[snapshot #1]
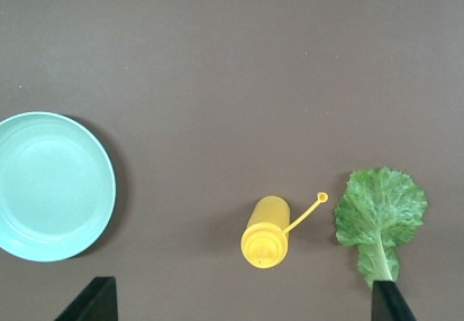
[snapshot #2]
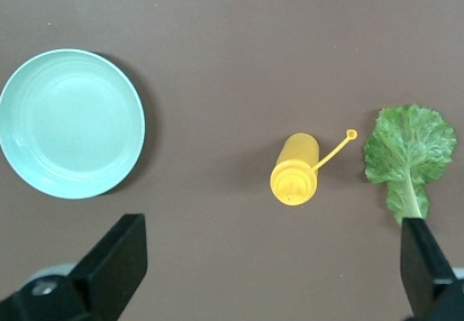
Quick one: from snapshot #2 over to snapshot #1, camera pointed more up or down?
up
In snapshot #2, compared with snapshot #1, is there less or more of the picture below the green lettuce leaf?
more
